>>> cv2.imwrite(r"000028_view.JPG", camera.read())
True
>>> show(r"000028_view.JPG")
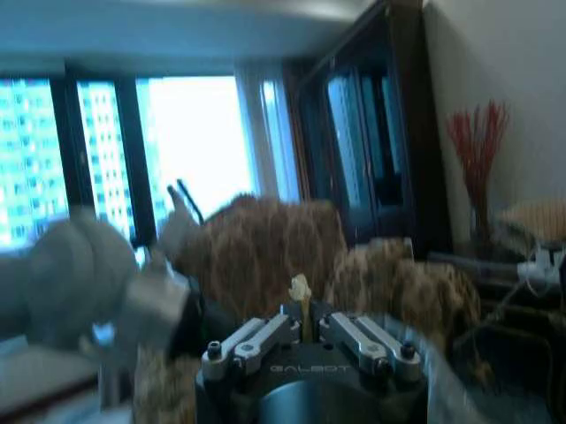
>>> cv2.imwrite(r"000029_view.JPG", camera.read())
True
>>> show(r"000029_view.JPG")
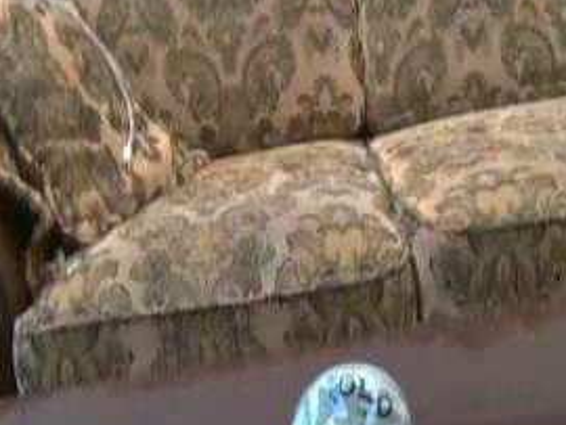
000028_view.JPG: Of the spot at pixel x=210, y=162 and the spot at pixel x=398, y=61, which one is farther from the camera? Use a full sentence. Depth comparison of the spot at pixel x=398, y=61 and the spot at pixel x=210, y=162: the farther is the spot at pixel x=210, y=162.
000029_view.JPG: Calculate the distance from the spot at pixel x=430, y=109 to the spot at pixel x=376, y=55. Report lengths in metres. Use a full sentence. The spot at pixel x=430, y=109 and the spot at pixel x=376, y=55 are 0.13m apart.
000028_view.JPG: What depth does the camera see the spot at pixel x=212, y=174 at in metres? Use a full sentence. The spot at pixel x=212, y=174 lies at roughly 2.74m from the camera.
